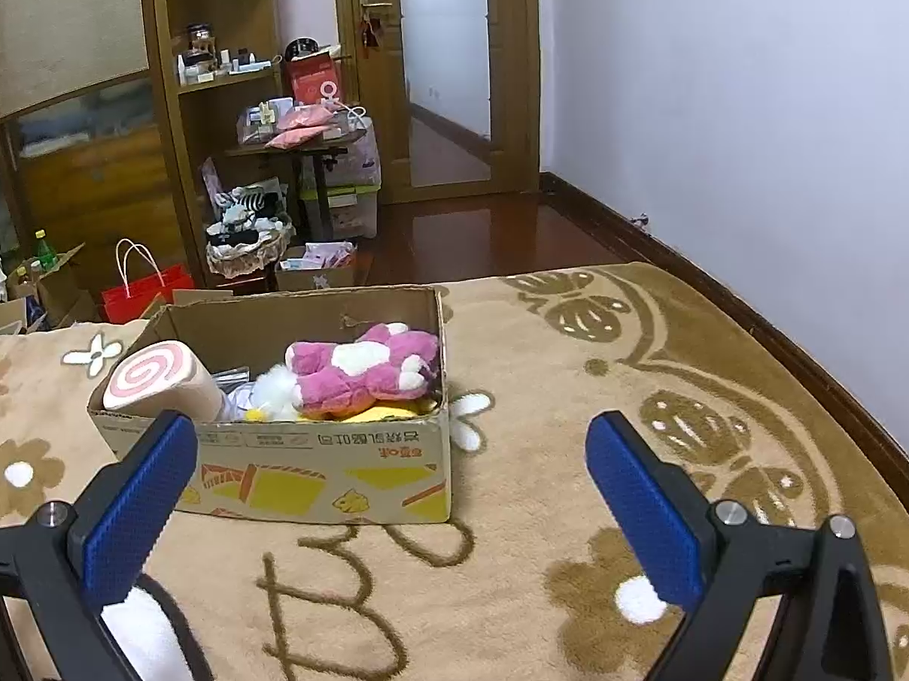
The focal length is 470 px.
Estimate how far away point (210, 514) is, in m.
0.301
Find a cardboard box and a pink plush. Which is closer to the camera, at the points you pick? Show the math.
Cardboard box: pixel (387, 472), depth ≈ 25.8 cm
Pink plush: pixel (391, 364), depth ≈ 32.8 cm
Depths: 25.8 < 32.8
Closer to the camera: cardboard box
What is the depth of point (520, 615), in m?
0.217
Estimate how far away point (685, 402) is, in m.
0.347
